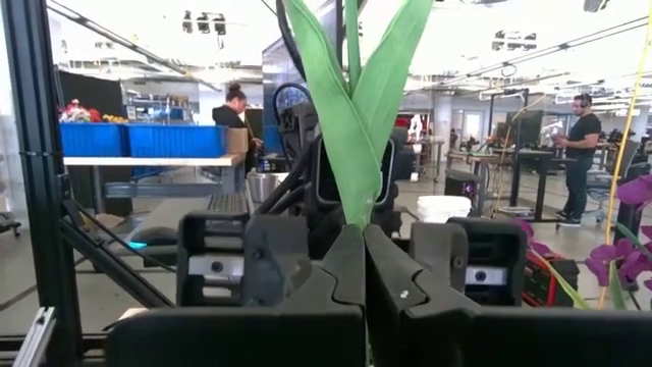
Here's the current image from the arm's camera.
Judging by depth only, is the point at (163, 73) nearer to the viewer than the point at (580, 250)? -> No.
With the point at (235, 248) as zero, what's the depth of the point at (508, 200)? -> 3.8 m, approximately.
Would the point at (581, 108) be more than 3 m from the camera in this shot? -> Yes.
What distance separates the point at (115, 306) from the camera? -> Somewhere near 2.0 m.
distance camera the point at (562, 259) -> Roughly 2.1 m.
